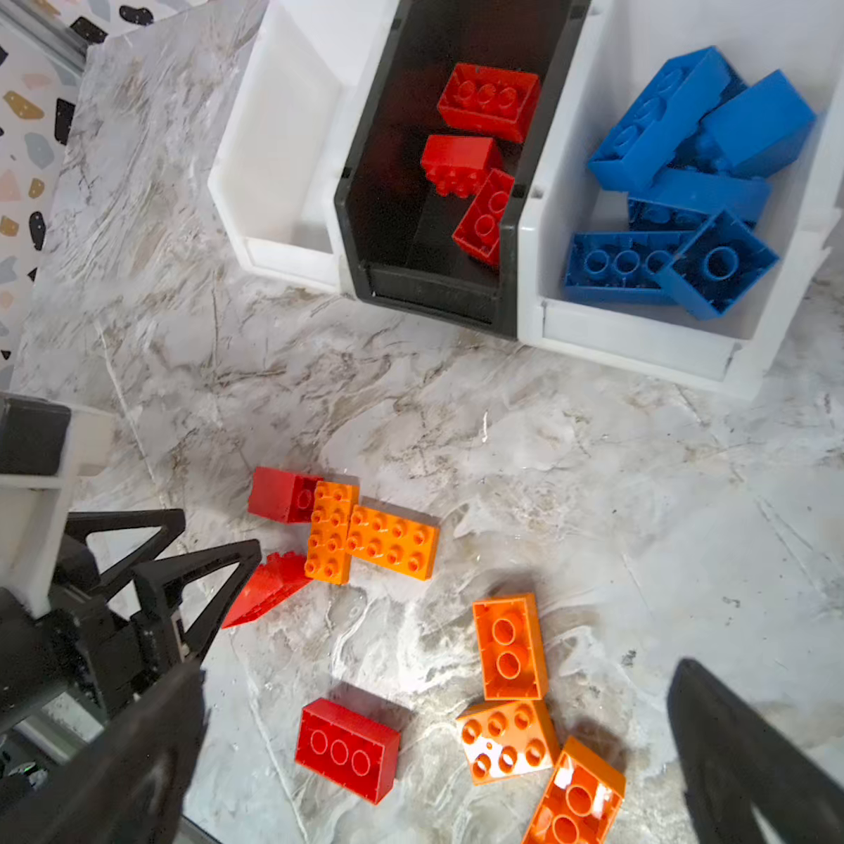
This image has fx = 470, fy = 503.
**In this wrist-cam shot, is the white bin at (824,39) on the left or the right side of the fingers?
[A] right [B] left**
A

**How far ahead along the tool axis is the white bin at (824,39) from the TCP?
[A] 9.8 centimeters [B] 21.3 centimeters [C] 4.5 centimeters [D] 46.4 centimeters**
B

**Along the approach axis, how far is the black bin at (426,256) ahead of the jaws?
[A] 29.2 centimeters [B] 61.7 centimeters**
A

**Measure how far the orange lego at (506,617) is from the gripper's fingertips.
[A] 37.0 centimeters [B] 17.9 centimeters**
B

**In the gripper's frame, what is the left/right and up/down move toward the black bin at (426,256)?
[A] left: 0.4 centimeters, down: 3.2 centimeters [B] left: 0.4 centimeters, up: 3.2 centimeters**
B

